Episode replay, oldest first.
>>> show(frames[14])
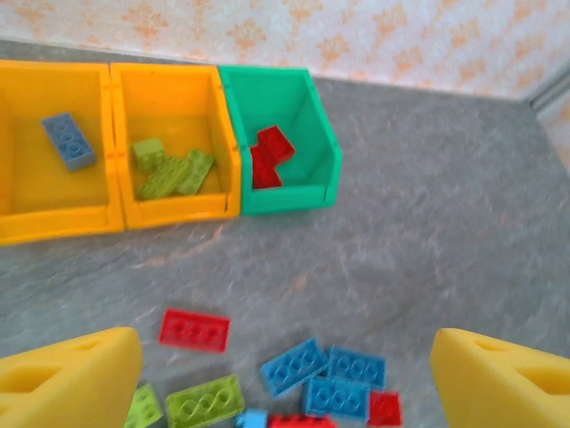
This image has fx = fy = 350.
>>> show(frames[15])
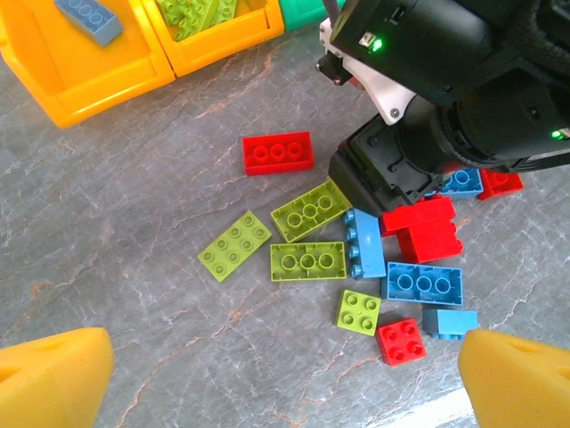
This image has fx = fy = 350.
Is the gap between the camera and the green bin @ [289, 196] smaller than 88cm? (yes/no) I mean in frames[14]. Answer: yes
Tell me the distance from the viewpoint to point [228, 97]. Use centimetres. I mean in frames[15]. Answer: 36.7cm
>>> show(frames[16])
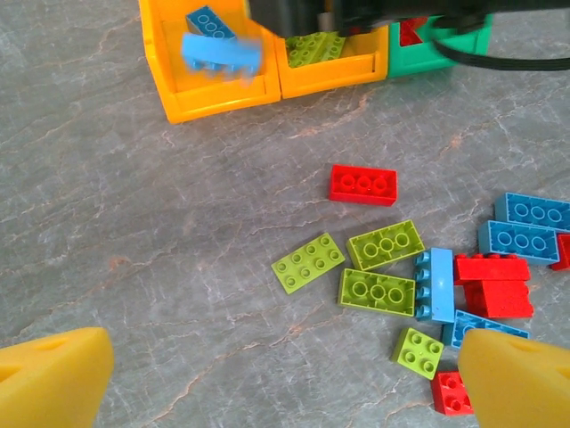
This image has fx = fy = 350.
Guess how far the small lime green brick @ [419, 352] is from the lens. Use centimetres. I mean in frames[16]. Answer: 29.4cm
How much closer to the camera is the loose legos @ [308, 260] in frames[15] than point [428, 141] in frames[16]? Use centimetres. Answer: 8.1cm
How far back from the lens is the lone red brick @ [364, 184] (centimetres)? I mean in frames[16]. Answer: 35.2cm
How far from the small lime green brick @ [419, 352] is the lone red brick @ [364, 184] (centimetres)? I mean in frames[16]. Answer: 16.1cm
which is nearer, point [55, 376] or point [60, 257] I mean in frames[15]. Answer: point [55, 376]
